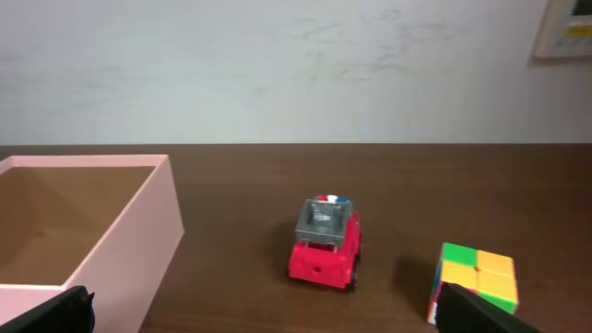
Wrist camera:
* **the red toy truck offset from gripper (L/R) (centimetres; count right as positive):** 5.8
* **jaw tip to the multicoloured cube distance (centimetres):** 24.0
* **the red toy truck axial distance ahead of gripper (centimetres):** 16.3
